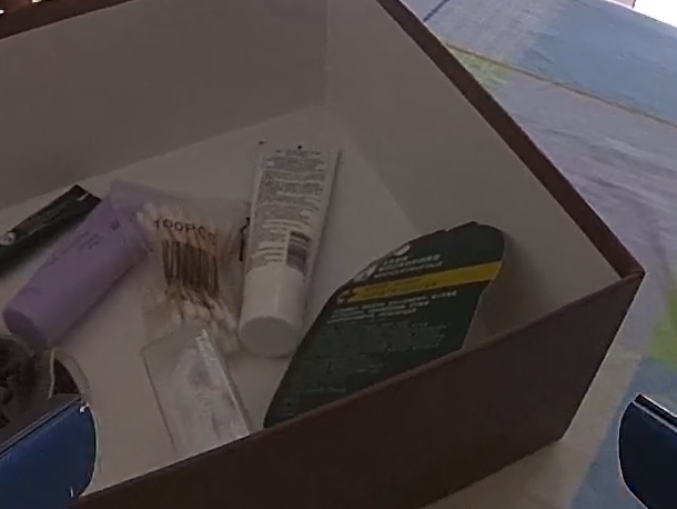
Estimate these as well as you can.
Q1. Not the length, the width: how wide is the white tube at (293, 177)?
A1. About 3.2 cm

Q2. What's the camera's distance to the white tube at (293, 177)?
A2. About 43.7 cm

